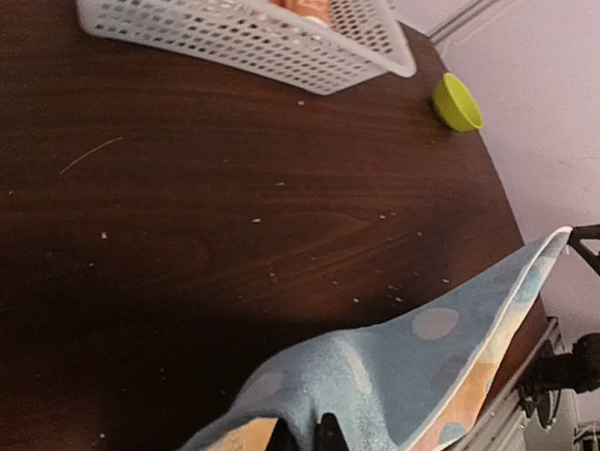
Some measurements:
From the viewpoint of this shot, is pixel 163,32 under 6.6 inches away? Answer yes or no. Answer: No
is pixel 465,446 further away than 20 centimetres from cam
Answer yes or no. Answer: Yes
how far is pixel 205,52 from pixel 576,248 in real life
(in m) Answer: 0.434 metres
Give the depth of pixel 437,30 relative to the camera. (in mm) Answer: 799 millimetres
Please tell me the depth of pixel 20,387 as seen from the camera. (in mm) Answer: 155 millimetres
